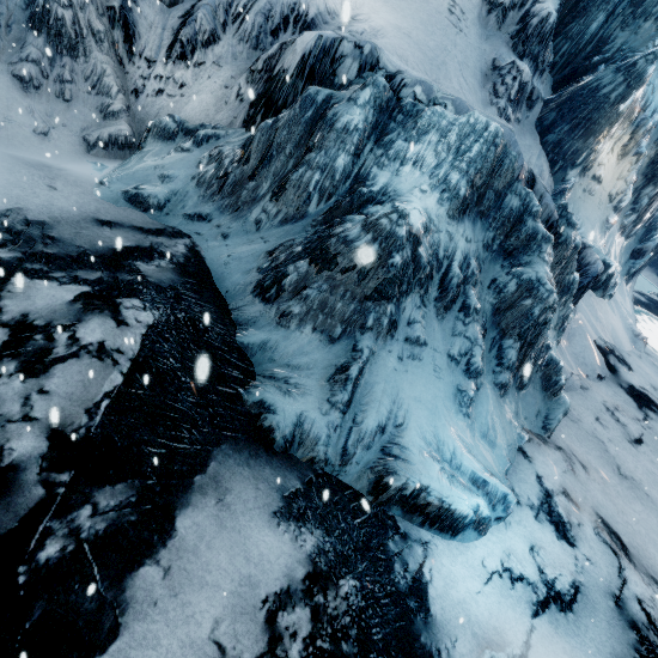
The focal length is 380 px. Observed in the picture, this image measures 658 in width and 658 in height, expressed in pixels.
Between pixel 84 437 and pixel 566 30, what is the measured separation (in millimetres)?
25086

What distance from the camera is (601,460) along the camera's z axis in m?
10.7

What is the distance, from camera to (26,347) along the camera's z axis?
16.5 ft

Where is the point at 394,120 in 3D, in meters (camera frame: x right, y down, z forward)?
(1.56, -4.95, 9.25)

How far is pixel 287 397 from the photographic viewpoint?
657 cm

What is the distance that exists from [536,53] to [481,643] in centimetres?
2185

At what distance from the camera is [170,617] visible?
4020mm

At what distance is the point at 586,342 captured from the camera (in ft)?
49.8

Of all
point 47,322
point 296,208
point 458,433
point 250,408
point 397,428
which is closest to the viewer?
point 47,322

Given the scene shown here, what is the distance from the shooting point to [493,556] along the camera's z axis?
6.81 metres

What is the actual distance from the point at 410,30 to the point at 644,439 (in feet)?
55.4

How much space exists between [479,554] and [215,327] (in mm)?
6265

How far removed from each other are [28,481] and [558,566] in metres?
8.77

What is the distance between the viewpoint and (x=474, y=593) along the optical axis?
244 inches

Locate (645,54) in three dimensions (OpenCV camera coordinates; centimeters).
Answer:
(1344, -1161, 1628)

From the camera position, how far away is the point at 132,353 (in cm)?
537

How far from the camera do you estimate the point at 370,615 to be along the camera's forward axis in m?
4.71

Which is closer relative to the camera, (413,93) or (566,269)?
(413,93)

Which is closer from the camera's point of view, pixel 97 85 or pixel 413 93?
pixel 413 93

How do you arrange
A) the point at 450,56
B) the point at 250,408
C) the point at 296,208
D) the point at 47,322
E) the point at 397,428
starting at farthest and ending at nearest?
1. the point at 450,56
2. the point at 296,208
3. the point at 397,428
4. the point at 250,408
5. the point at 47,322

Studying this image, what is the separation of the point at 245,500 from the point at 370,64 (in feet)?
32.2

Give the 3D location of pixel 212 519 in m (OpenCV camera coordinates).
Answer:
(-1.48, 2.44, 4.85)

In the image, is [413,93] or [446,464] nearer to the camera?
[446,464]
